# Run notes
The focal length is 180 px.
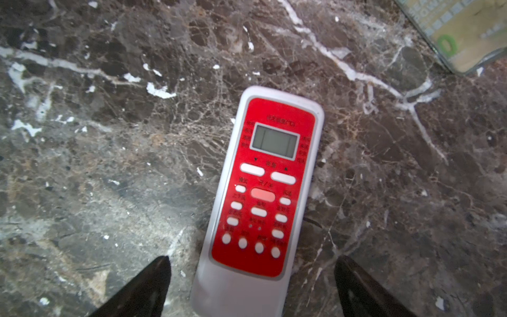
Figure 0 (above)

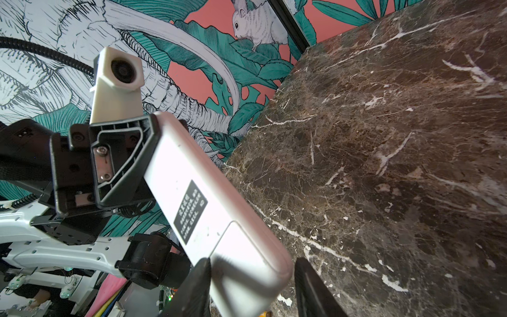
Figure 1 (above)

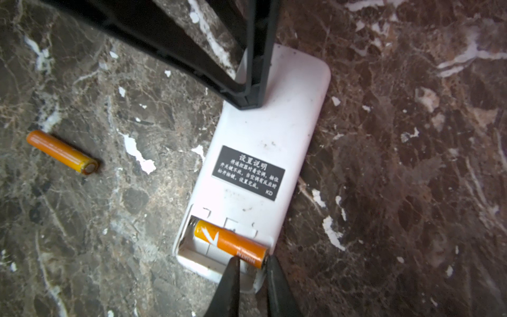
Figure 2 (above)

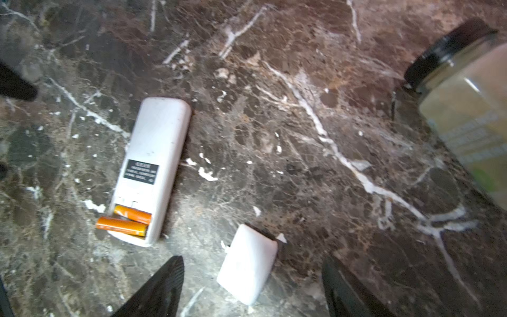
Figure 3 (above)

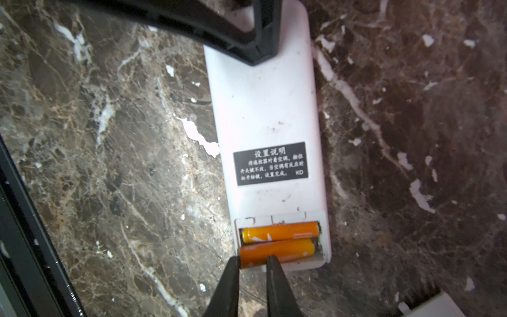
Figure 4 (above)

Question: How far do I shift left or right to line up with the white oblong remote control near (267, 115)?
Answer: right 0.9cm

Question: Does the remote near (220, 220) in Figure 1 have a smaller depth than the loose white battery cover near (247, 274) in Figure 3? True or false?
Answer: true

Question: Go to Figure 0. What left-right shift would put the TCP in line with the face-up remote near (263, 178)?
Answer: right 0.8cm

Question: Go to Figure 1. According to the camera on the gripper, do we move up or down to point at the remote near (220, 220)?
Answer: up

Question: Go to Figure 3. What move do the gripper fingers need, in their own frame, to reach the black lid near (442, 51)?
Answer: right 11.9cm, up 9.6cm, forward 6.3cm

